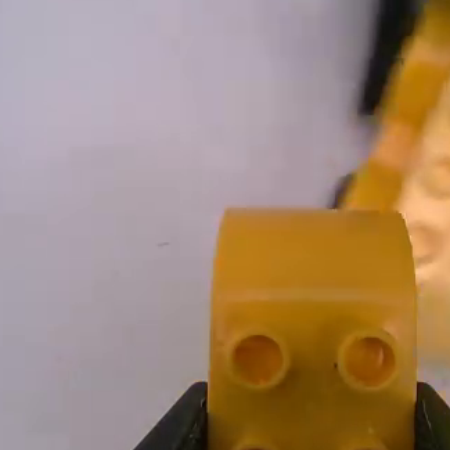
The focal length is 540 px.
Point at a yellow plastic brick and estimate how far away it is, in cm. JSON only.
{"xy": [313, 299], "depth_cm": 8.4}
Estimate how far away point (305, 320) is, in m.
0.083
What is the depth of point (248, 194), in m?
0.163
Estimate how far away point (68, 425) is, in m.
0.159
